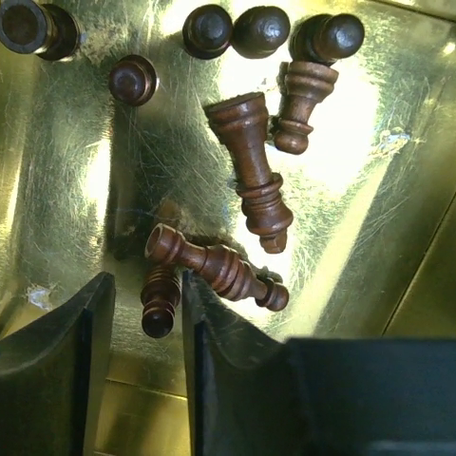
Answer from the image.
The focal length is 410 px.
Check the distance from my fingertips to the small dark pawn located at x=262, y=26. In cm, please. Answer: 8.9
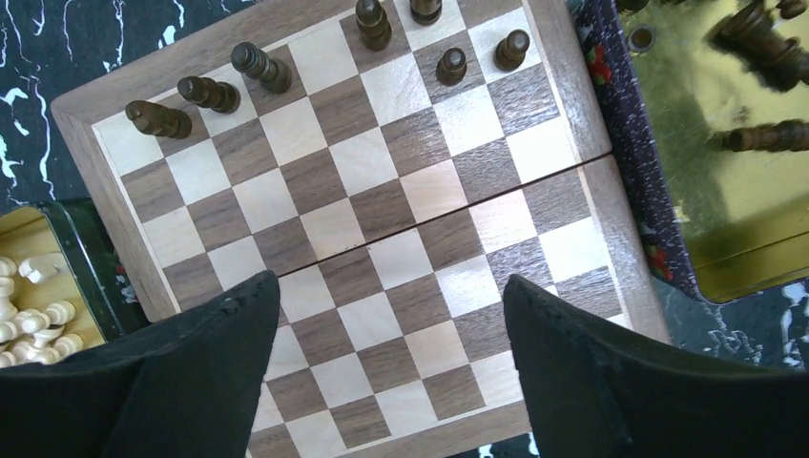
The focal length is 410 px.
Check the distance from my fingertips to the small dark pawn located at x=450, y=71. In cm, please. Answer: 11.1
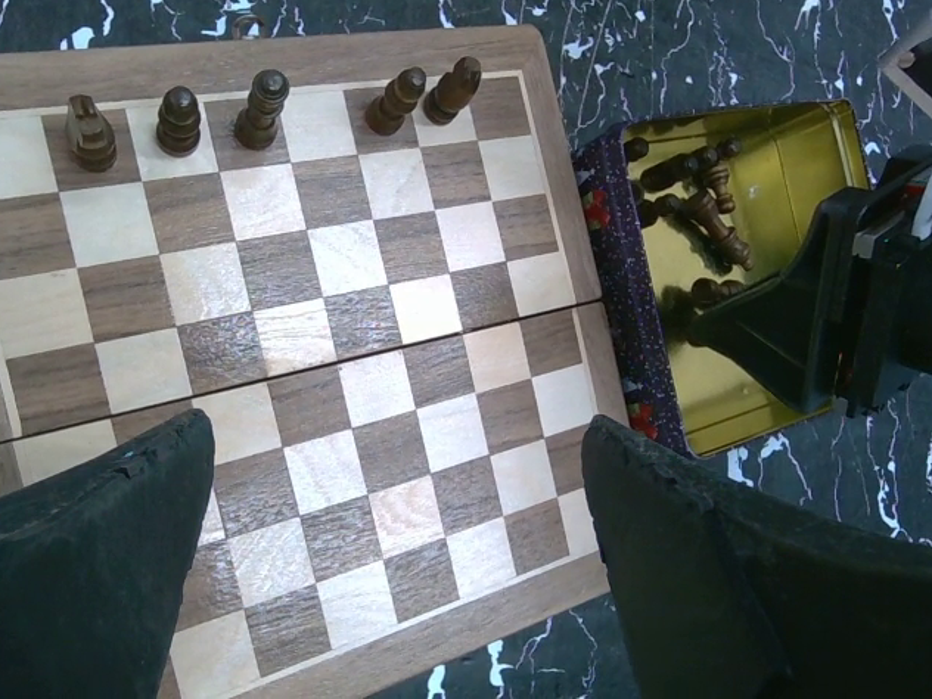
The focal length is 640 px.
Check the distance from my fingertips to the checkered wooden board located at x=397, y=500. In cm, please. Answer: 14.2
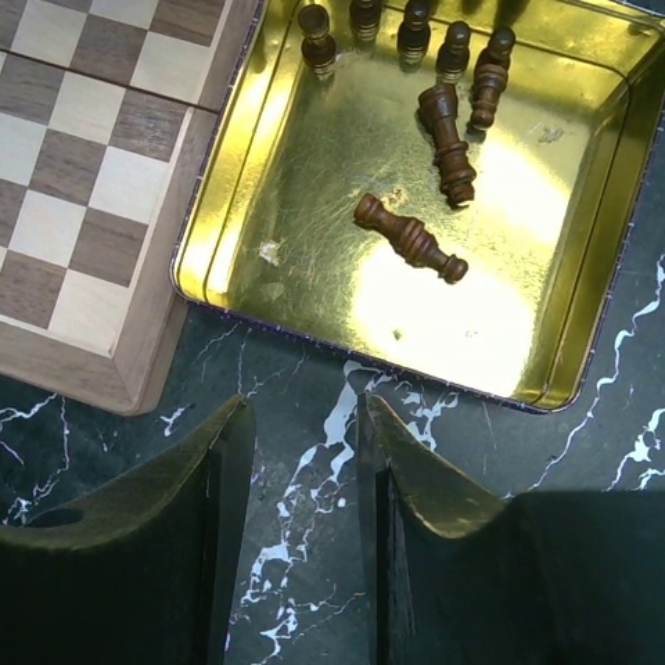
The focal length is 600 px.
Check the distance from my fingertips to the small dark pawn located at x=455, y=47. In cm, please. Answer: 20.1
